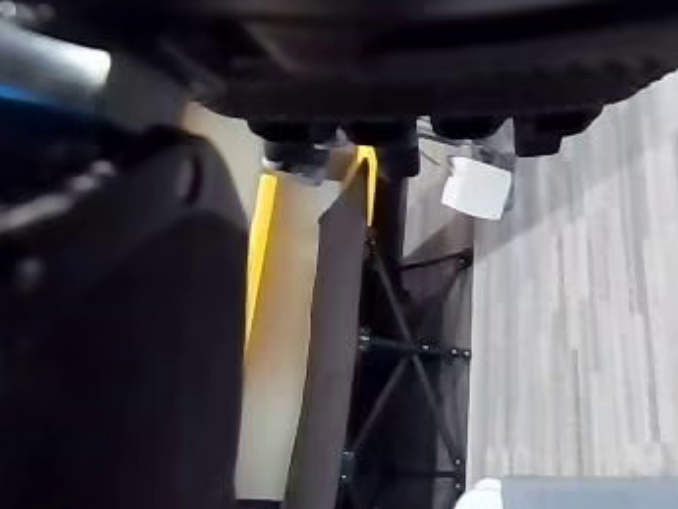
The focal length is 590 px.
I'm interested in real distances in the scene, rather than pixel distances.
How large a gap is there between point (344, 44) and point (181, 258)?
0.030 m

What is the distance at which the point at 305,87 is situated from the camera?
69mm

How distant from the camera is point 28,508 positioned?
55mm

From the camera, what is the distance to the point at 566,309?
1334 mm

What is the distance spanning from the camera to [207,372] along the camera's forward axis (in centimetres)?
7.3

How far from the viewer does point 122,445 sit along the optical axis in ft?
0.208

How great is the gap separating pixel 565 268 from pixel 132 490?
1.423m

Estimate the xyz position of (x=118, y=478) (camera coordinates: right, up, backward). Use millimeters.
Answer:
(-23, -24, -64)

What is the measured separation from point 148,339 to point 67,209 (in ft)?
0.055

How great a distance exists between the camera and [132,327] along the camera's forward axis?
0.063m

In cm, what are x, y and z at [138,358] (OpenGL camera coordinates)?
(-2.1, -1.1, -6.4)

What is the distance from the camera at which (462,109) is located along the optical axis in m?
0.074

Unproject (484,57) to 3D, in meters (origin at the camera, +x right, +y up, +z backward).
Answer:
(0.016, 0.021, -0.062)

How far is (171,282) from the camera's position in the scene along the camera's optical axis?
6.7cm

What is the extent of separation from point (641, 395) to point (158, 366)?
1202 mm

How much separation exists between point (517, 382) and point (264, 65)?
1.545 m

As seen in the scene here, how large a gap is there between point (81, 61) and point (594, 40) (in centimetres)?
5.1

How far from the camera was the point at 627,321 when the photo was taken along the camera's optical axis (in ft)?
3.749
